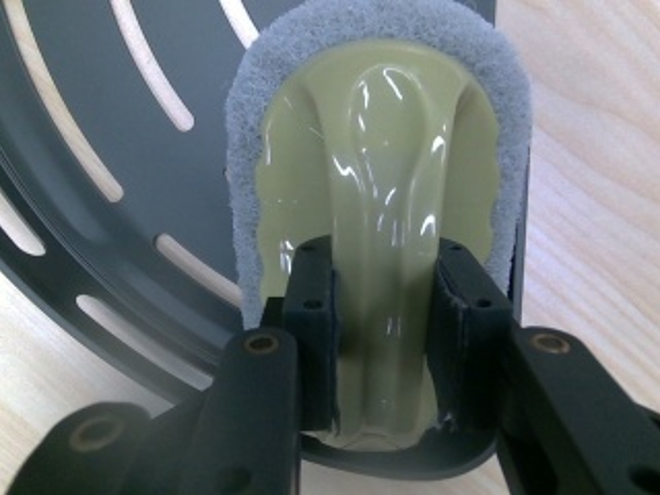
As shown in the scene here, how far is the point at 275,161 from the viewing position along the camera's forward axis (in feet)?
0.344

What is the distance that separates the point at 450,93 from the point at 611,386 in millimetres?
62

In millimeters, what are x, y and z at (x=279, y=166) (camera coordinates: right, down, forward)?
(-12, -19, 105)

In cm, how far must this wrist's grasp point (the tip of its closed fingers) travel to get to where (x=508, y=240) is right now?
4.0

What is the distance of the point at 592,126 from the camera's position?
0.176 meters

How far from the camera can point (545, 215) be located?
180mm

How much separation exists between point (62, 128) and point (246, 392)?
0.167 meters

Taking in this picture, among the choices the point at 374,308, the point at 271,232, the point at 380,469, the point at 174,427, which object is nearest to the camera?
the point at 174,427

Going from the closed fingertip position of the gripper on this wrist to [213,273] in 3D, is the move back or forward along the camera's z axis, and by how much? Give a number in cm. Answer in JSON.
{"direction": "forward", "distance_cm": 7.2}

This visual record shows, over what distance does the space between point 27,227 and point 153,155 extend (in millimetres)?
54

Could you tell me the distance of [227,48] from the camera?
17.5 centimetres

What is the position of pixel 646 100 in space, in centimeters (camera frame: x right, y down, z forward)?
(12.6, -5.9, 17.5)

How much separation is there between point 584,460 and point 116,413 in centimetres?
5.9

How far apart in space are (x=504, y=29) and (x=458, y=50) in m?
0.096

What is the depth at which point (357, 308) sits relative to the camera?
3.60 inches

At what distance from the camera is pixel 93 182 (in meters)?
0.181

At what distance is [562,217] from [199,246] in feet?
0.486

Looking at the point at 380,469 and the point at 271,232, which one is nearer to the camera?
the point at 271,232

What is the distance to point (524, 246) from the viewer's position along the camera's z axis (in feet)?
0.589

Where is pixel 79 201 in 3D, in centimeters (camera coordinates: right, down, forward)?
(-10.1, -1.9, 18.1)

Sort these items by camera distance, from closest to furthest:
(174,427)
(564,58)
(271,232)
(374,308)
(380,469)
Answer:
1. (174,427)
2. (374,308)
3. (271,232)
4. (380,469)
5. (564,58)

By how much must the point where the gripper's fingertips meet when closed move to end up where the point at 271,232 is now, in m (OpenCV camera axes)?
(-0.025, -0.012, 0.001)

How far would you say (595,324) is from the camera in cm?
18.4

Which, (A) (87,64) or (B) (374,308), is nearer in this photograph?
(B) (374,308)

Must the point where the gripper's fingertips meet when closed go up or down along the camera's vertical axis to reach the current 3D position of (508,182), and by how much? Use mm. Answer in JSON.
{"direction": "up", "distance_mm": 25}

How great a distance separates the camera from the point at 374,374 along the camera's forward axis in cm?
9.3

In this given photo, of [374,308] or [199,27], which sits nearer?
[374,308]
